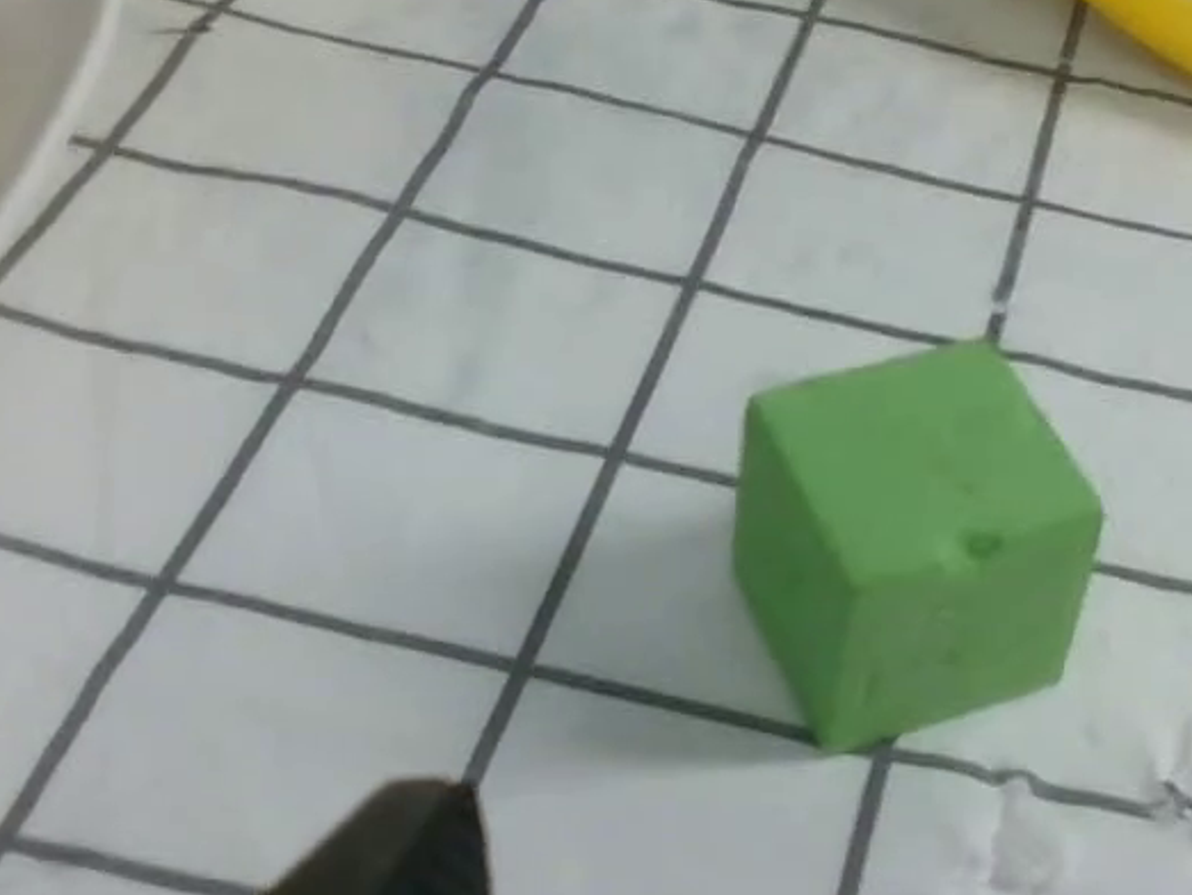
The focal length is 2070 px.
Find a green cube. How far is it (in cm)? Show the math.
Position in the image: (909, 501)
Edges: (861, 368), (973, 708)
Size in the image = √((973 − 861)² + (708 − 368)²) = 358 px
True size ≈ 4.6 cm
Depth = focal length × true size / size in the image = 2070 × 4.6 / 358 = 26.6 cm
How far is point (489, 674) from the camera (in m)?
0.267
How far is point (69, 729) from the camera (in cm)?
25.3
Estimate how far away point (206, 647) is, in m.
0.264
